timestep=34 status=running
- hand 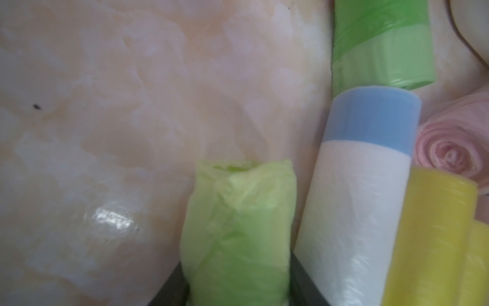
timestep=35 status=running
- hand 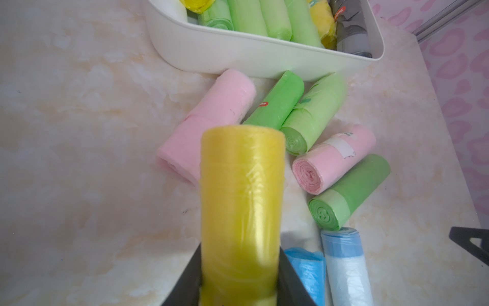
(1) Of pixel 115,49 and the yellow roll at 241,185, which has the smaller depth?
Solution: the yellow roll at 241,185
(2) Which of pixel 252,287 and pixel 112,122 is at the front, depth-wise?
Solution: pixel 252,287
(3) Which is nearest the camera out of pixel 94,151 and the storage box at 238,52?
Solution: pixel 94,151
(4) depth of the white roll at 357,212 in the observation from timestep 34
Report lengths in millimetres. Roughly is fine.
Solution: 80 millimeters
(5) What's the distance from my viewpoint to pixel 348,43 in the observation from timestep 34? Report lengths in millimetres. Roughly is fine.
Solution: 106 millimeters
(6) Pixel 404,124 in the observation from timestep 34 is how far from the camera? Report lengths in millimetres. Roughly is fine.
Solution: 84 millimeters
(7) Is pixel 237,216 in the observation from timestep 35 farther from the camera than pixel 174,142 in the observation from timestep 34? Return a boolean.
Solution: false
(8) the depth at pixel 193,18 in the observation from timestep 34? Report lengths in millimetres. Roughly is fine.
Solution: 95 millimeters
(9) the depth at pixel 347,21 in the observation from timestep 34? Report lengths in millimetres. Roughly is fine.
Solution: 105 millimeters
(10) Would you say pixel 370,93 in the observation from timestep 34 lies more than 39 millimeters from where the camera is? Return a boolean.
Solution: true
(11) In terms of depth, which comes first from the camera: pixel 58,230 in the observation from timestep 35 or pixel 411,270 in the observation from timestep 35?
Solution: pixel 58,230 in the observation from timestep 35
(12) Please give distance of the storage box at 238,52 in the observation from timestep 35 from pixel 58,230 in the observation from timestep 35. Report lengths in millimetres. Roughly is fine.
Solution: 240 millimeters
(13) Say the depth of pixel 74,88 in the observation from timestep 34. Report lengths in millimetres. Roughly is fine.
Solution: 80 millimeters
